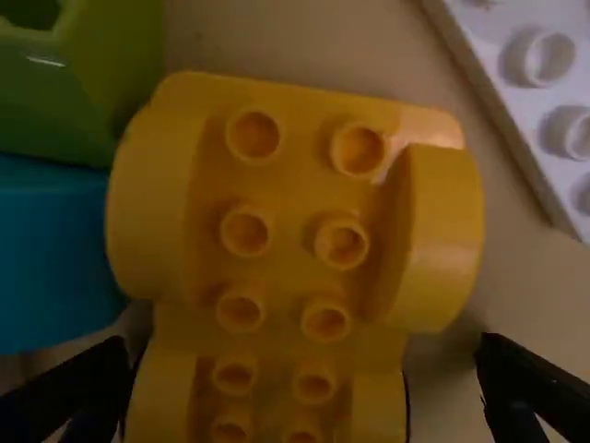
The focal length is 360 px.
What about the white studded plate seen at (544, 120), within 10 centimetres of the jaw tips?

yes

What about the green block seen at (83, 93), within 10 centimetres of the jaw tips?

yes

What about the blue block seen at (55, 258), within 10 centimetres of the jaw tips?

yes

